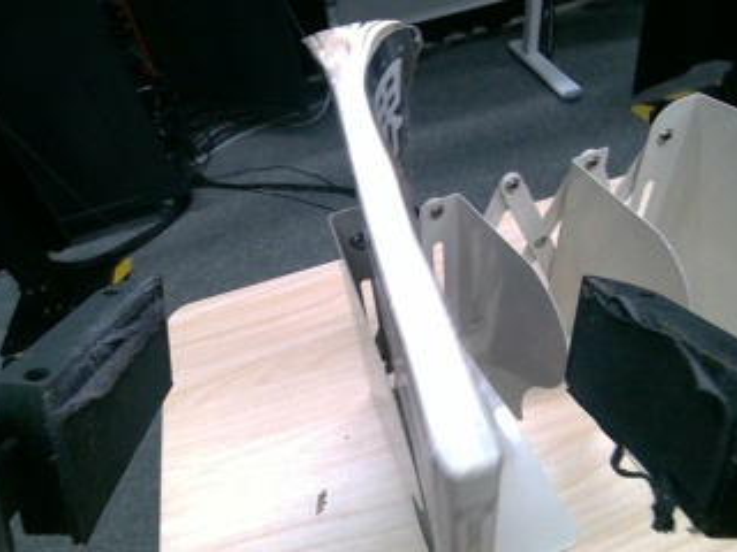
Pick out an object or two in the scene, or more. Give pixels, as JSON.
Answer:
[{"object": "book", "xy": [415, 311]}]

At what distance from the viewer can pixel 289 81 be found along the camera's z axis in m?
1.752

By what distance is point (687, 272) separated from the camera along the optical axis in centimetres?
34.5

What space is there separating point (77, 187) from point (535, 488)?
159.8cm

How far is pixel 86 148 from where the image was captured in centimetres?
142.9

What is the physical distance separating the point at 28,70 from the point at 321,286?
4.210 feet

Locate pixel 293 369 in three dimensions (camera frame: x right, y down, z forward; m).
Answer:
(-0.061, 0.076, 0.402)

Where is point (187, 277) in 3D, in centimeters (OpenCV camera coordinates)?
(-54.8, 0.3, 146.8)

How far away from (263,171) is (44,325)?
0.895 meters

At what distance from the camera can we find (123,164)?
152.1cm

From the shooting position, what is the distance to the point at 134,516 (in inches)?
38.15

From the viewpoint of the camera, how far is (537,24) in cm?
198.1

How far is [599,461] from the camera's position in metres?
0.324

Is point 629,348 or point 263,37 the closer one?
point 629,348

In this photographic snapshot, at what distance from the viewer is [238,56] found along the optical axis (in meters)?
1.753

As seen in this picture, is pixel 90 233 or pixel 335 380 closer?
pixel 335 380

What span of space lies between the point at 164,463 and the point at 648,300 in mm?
362

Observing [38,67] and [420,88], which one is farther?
[420,88]
